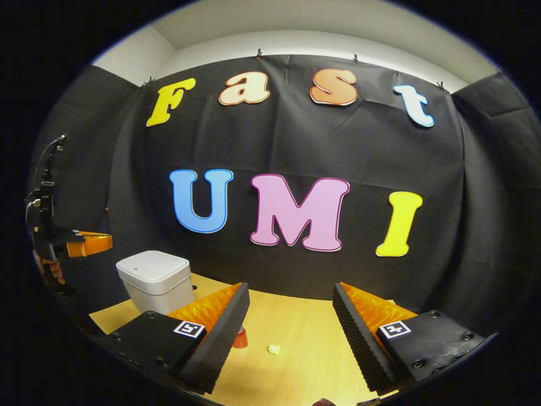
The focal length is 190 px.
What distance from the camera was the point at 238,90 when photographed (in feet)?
2.290

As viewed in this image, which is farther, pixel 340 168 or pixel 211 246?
pixel 211 246

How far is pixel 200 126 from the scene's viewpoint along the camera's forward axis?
2.308 ft

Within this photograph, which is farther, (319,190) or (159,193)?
(159,193)

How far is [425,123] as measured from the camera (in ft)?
1.697

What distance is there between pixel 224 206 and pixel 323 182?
40.8 cm

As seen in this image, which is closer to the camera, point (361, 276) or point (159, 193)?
point (361, 276)

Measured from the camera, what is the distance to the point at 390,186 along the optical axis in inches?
23.20

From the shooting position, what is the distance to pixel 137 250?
723 mm

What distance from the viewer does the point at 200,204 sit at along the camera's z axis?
75.2cm

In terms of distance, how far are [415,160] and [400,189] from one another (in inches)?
6.66

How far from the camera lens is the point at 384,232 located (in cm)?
60.6

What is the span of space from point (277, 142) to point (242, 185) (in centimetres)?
24.2

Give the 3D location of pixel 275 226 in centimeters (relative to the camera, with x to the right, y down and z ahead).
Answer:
(1.8, 10.4, 69.9)

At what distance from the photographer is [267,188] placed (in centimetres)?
69.1

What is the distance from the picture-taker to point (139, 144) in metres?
0.815

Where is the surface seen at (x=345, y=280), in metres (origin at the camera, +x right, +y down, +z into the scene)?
(0.319, 0.382, 0.667)

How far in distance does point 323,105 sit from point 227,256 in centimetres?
86.7

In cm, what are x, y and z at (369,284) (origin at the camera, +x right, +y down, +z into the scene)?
(43.9, 41.5, 64.1)

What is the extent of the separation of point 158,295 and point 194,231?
1.472 ft

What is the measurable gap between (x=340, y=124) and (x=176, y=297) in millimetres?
910
